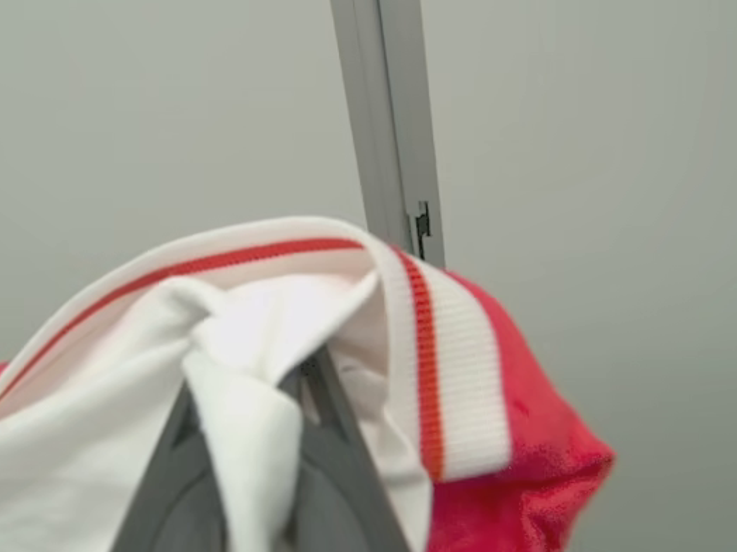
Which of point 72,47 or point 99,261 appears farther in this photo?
point 99,261

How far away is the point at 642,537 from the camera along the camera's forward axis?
73.7cm

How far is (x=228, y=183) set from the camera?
67.4cm

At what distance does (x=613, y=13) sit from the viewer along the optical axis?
0.518 meters

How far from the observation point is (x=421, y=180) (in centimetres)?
62.3

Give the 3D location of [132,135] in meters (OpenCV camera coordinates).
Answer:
(-0.240, -0.143, 0.679)

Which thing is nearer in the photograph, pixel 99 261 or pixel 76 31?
pixel 76 31

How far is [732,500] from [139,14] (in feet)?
2.274

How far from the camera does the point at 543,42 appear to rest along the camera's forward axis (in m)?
0.540

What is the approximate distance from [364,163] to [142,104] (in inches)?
9.04

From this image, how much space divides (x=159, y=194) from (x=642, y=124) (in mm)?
445

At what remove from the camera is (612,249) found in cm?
60.1

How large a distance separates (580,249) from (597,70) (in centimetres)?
14.6

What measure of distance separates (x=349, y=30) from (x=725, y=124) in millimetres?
282

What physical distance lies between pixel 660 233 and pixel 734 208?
0.052 metres

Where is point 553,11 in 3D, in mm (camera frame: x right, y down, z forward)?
(130, -190, 528)

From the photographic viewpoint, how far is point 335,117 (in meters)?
0.610

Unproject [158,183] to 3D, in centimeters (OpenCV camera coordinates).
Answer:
(-21.9, -9.7, 69.8)

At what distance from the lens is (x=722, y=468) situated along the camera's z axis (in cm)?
66.9

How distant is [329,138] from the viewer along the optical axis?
24.46 inches
